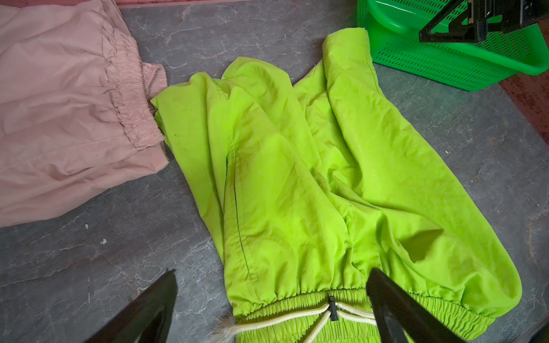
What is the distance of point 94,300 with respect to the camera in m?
0.22

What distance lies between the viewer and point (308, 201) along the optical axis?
26.2 cm

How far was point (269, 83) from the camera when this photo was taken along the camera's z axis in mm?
311

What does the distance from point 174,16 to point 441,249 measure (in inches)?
22.52

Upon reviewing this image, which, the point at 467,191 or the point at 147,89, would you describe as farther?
the point at 467,191

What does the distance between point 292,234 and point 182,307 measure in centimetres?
15.7

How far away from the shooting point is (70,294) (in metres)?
0.22

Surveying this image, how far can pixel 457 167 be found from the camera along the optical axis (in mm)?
371

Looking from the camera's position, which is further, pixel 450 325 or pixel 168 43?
pixel 168 43

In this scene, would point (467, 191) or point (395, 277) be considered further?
point (467, 191)

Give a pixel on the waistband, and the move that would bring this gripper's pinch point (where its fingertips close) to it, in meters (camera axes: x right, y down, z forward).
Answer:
(297, 300), offset (0.031, 0.094, 0.136)

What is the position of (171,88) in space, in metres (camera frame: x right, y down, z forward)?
(-0.145, -0.110, 0.277)

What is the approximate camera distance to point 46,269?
0.729ft

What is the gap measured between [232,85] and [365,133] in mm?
230

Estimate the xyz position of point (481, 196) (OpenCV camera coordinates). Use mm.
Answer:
(390, 46, 359)

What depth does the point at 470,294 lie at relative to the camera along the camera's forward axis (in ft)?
0.78

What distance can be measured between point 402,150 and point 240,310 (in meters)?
0.33

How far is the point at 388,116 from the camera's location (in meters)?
0.33
